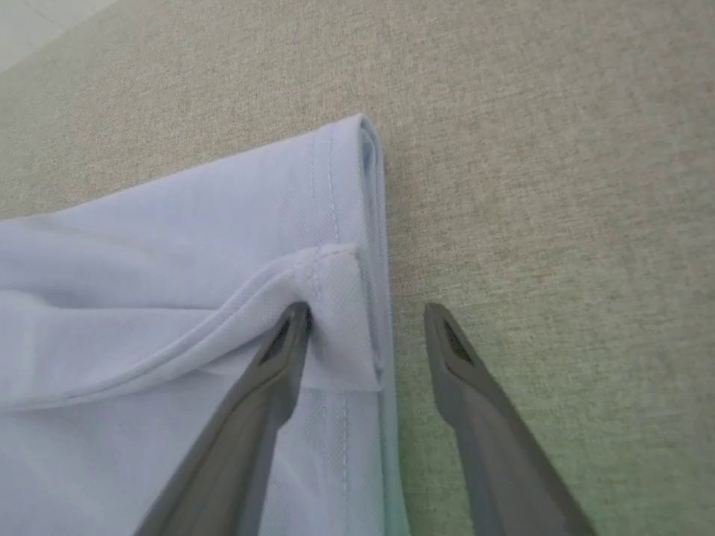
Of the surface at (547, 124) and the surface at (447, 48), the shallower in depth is the surface at (547, 124).
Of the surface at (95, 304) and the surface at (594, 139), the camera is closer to the surface at (594, 139).
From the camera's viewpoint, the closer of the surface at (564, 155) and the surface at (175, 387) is the surface at (564, 155).
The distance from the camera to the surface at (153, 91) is 202 millimetres.
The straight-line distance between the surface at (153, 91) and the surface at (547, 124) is 201 millimetres.
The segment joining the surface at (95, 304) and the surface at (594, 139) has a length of 197 millimetres.
